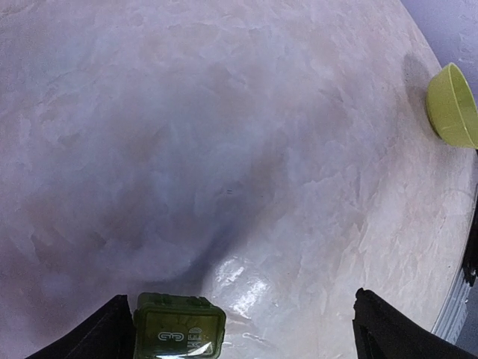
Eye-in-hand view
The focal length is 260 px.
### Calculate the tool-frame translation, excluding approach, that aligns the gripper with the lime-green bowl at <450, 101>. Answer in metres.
right 0.236 m, up 0.069 m

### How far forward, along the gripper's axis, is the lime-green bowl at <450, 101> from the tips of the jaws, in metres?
0.173 m

